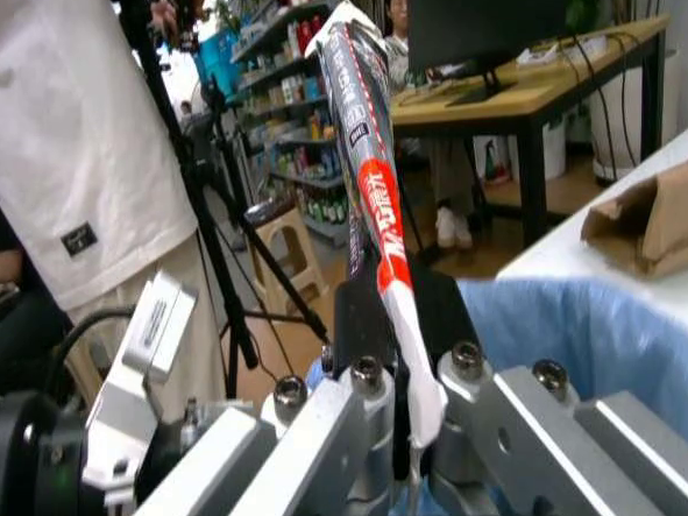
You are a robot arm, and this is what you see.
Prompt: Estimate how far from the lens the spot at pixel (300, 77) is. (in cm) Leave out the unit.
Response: 287

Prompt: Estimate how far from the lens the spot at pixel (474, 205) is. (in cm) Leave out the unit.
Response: 223

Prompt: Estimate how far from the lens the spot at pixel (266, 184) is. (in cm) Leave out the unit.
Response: 399

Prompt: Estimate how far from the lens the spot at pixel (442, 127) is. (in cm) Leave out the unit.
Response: 130

